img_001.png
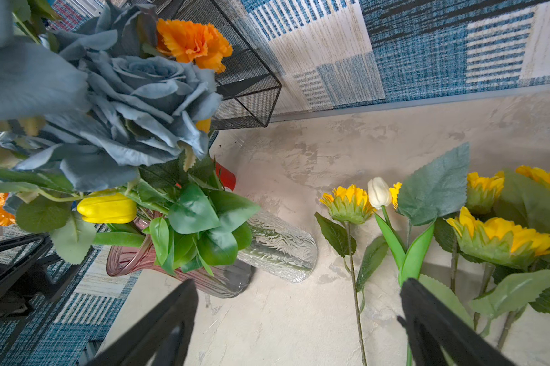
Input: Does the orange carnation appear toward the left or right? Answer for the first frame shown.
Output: Left
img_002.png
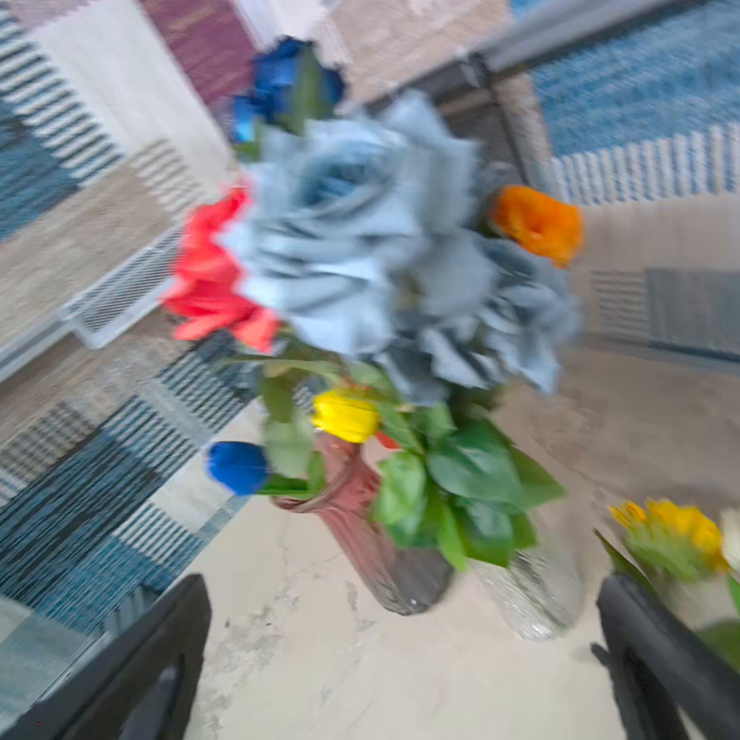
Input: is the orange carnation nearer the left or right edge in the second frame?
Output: Right
